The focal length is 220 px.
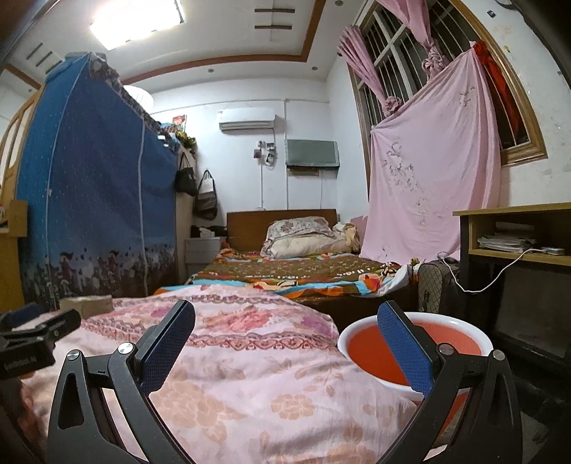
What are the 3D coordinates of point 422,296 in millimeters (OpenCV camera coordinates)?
(601, 252, 786)

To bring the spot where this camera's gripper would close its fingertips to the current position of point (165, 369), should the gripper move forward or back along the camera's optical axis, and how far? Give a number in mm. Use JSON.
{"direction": "back", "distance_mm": 60}

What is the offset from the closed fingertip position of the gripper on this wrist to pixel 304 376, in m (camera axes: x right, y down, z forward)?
(0.020, 0.095, 0.051)

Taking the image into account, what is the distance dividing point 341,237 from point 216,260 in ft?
4.279

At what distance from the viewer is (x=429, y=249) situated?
1152mm

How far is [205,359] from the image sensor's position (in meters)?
0.200

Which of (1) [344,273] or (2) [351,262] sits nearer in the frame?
(1) [344,273]

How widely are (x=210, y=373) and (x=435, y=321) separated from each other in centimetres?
42.1

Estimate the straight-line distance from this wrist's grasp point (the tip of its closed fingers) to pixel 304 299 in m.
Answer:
0.702

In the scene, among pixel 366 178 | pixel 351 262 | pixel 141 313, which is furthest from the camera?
pixel 366 178

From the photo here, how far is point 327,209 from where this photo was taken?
112.03 inches

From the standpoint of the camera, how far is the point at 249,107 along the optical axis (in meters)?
2.772

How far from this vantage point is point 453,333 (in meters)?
0.299

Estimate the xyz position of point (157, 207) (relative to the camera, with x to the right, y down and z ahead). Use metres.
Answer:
(-0.985, -0.245, 1.519)

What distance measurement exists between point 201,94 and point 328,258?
304.3cm

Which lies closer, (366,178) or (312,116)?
(366,178)

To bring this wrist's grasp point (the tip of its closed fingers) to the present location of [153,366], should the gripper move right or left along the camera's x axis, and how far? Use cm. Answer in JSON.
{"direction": "left", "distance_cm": 5.0}

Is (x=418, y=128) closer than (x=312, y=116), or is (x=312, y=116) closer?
(x=418, y=128)

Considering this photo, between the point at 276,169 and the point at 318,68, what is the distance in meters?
1.797

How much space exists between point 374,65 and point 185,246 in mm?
2725

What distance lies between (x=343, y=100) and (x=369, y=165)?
1.145 metres

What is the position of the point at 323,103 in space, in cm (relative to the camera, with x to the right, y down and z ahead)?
(61.0, -206.3, 287.0)

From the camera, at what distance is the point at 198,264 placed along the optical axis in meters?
2.264

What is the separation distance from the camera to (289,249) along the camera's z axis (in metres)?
2.179

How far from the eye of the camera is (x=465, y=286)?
55.6 cm

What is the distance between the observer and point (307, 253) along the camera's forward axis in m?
2.167

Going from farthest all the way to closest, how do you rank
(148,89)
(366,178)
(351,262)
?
(148,89) > (366,178) > (351,262)
